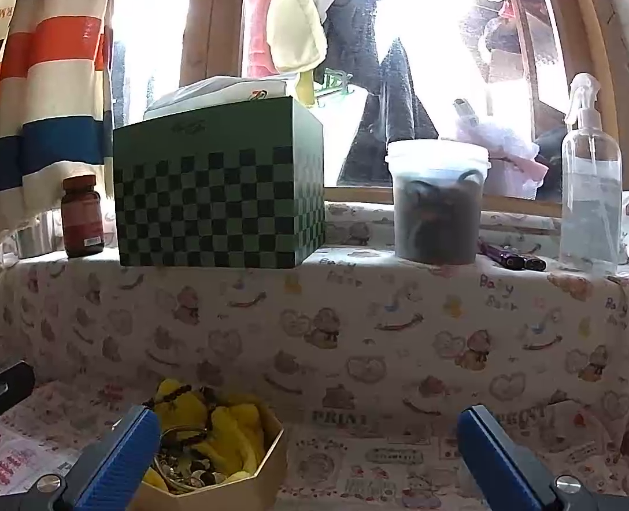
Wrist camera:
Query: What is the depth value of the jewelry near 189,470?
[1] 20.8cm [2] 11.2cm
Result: [1] 20.8cm
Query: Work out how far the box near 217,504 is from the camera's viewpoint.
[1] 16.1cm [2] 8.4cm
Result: [1] 16.1cm
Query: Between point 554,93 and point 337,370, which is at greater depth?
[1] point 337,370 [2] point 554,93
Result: [2] point 554,93
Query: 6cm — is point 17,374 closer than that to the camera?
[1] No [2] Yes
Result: [1] No
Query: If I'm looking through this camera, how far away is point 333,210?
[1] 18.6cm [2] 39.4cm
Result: [2] 39.4cm
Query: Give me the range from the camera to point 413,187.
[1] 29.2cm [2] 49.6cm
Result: [1] 29.2cm
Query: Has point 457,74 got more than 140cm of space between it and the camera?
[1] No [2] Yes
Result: [1] No
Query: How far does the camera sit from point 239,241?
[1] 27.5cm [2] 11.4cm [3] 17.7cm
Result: [1] 27.5cm
